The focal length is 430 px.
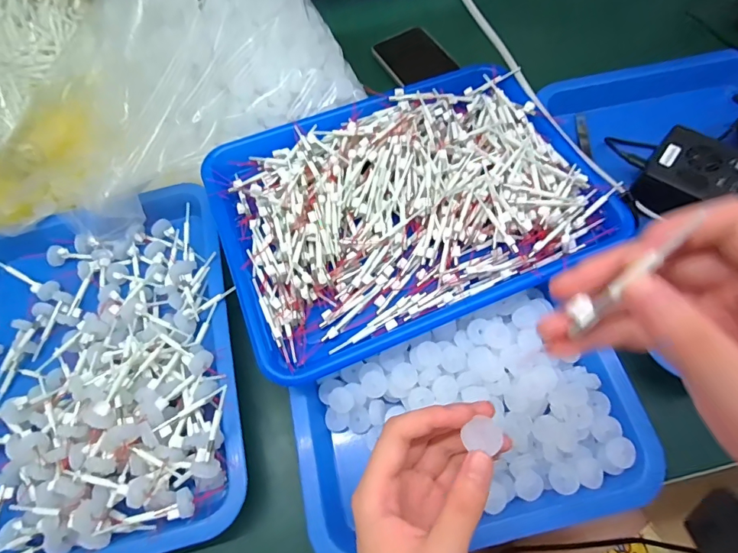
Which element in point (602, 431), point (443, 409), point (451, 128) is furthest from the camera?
point (451, 128)

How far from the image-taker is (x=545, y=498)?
32.2 centimetres

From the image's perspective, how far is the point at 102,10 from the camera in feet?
1.488

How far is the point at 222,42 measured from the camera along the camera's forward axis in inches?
17.33

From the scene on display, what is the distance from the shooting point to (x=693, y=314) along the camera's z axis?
0.150 m

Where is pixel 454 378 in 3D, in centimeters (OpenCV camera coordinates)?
(7.0, 8.3, 35.2)

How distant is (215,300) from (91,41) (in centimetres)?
31.6

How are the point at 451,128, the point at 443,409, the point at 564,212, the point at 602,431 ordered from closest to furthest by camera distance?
the point at 443,409, the point at 602,431, the point at 564,212, the point at 451,128

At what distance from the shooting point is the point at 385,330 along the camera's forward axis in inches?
13.96

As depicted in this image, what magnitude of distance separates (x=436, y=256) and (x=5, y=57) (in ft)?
1.522

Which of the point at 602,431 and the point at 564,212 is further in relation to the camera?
the point at 564,212

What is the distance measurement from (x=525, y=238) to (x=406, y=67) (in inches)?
12.93

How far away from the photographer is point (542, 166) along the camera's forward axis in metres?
0.388

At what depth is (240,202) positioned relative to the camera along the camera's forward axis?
401 millimetres

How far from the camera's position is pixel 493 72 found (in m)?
0.449

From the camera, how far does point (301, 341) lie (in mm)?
355

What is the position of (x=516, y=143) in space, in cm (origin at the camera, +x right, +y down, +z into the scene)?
(13.5, -12.2, 39.6)

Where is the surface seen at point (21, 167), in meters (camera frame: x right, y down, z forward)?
(-0.347, -0.108, 0.430)

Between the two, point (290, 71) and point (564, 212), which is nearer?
point (564, 212)

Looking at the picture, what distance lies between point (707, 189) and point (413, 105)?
0.278m

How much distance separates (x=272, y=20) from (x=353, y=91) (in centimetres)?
10.5

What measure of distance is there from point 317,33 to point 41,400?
422 mm

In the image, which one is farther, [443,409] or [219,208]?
[219,208]
